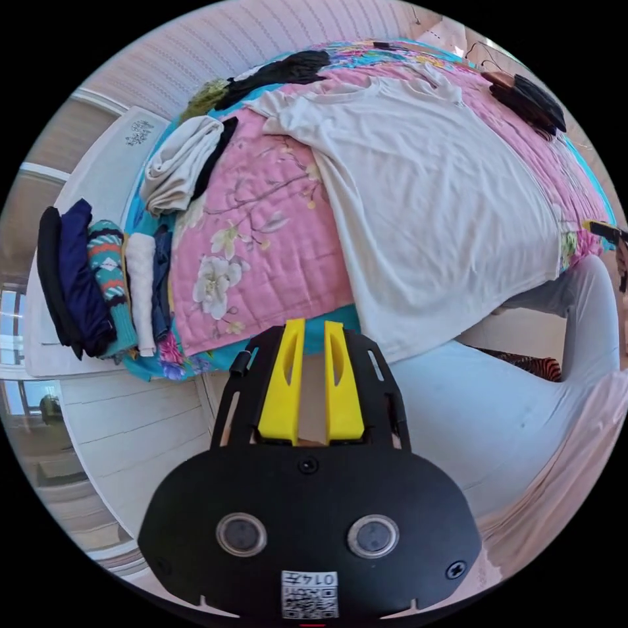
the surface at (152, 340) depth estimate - 0.360 m.
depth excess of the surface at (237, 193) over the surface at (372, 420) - 0.274 m.
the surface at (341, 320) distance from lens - 0.297 m.
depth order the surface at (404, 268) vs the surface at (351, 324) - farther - The surface at (351, 324).
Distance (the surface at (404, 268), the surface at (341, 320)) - 0.126 m.
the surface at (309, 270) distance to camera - 0.285 m.
